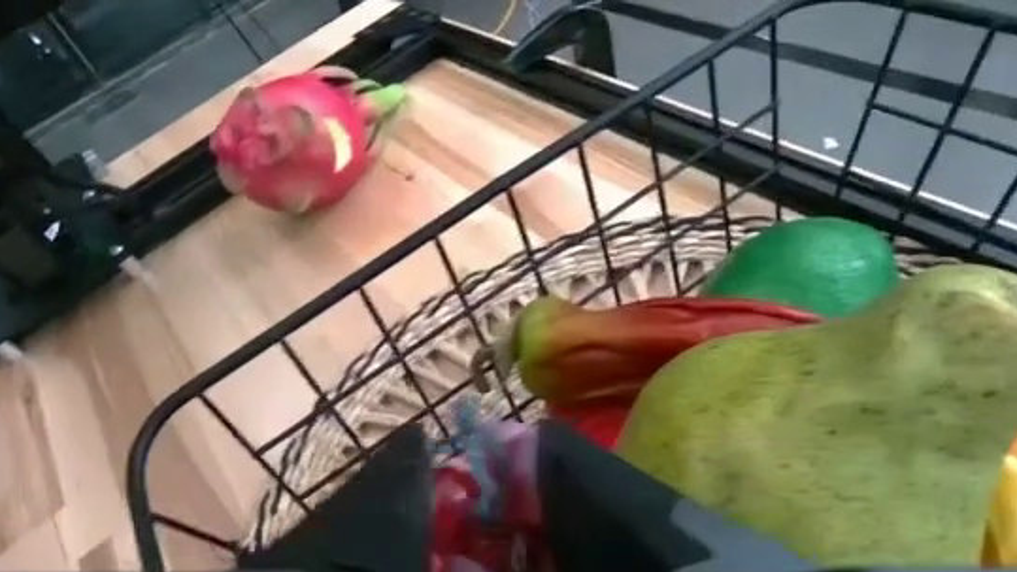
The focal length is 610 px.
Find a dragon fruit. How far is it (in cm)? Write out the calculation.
Pixel: (295, 138)
Opposite edges: (238, 92), (365, 168)
Apparent span = √((365 - 238)² + (168 - 92)²) = 148 px
Physical span ≈ 9.2 cm
Depth = focal length × physical span / apparent span = 610 × 9.2 / 148 = 37.9 cm
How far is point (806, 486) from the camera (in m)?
0.109
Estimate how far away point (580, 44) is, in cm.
44.7
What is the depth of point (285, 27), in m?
2.867
